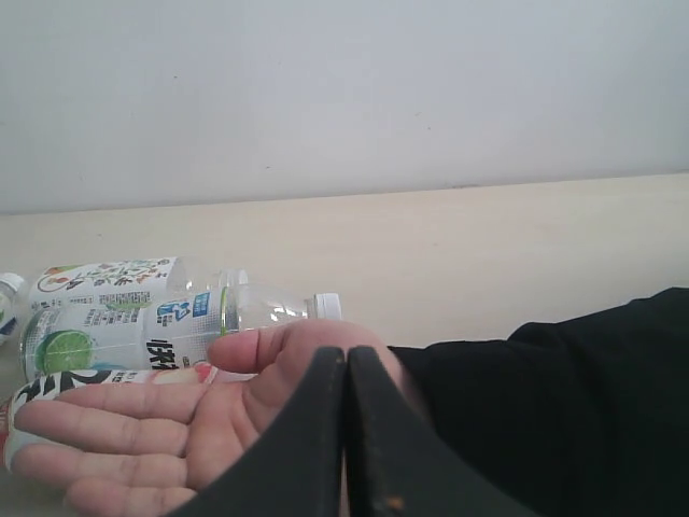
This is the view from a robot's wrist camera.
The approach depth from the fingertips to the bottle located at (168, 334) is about 9 inches.
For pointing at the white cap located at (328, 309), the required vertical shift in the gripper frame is down.
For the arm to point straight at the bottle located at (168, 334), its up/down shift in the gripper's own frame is 5 inches down.
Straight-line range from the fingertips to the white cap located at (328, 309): 11 inches.
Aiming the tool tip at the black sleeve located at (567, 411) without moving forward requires 4 inches right and 3 inches down.
